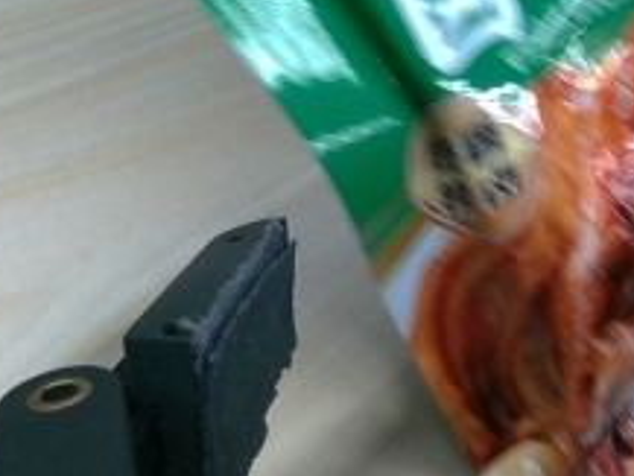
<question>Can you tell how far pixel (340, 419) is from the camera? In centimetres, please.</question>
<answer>Roughly 14.4 centimetres</answer>
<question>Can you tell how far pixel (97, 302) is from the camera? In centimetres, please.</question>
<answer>Roughly 15.4 centimetres</answer>
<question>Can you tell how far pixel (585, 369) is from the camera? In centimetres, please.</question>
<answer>Roughly 11.6 centimetres</answer>
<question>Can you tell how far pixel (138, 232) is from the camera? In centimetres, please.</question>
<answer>Roughly 16.5 centimetres</answer>
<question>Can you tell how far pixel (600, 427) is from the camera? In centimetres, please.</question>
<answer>Roughly 12.5 centimetres</answer>
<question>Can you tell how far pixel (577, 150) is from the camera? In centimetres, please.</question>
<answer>Roughly 10.9 centimetres</answer>
